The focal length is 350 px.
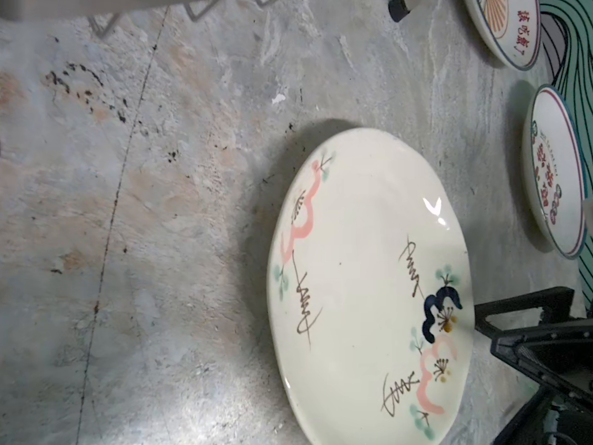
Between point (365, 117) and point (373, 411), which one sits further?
point (365, 117)

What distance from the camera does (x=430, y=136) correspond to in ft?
1.082

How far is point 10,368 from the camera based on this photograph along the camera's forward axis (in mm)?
108

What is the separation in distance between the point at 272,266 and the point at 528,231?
0.397 meters

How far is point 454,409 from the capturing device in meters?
0.254

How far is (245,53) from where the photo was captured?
0.205 meters

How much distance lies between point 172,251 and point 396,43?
0.831 feet

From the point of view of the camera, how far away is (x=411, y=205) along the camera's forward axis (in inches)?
10.76

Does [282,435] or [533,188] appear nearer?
[282,435]

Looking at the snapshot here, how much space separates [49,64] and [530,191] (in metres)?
0.459

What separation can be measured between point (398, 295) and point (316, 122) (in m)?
0.124

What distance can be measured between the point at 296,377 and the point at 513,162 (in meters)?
0.392

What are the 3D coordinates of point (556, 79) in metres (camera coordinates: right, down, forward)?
(0.403, -0.205, 0.643)

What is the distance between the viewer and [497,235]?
0.394 metres

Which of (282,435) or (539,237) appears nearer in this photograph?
(282,435)

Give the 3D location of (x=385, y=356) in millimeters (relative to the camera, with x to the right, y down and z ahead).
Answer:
(58, 84, 237)

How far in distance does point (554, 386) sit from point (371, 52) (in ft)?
0.814

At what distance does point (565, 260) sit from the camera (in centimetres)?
53.6

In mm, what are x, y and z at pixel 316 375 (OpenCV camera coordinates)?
(11, 81, 194)

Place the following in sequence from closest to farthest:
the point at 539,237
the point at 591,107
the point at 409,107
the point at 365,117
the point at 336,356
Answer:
1. the point at 336,356
2. the point at 365,117
3. the point at 409,107
4. the point at 539,237
5. the point at 591,107

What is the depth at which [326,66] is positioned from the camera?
250mm

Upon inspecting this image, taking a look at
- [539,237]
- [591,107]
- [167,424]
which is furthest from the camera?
[591,107]

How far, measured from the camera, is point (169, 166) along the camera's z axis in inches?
6.39
